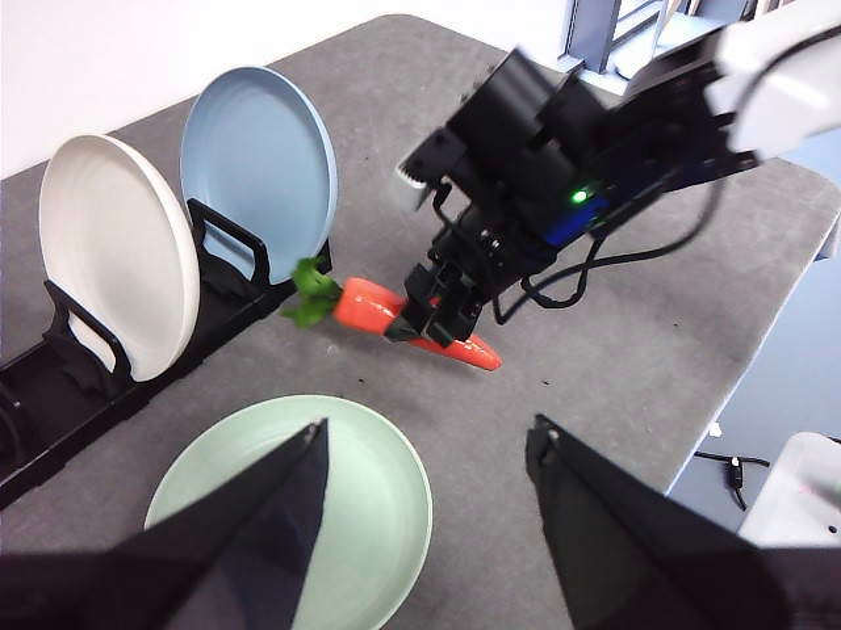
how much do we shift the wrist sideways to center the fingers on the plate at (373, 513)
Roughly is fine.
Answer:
left: 4 cm
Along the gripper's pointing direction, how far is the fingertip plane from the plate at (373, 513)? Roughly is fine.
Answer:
25 cm
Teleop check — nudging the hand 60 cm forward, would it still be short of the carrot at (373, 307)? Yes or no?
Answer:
no
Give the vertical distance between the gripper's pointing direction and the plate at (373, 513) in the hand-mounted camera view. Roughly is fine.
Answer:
down: 22 cm
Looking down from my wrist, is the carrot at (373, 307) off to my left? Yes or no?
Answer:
yes
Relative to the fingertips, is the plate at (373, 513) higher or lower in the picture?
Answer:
lower
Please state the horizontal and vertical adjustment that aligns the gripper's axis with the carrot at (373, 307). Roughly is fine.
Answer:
left: 5 cm, then down: 10 cm
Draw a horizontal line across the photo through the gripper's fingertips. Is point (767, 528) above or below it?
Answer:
below
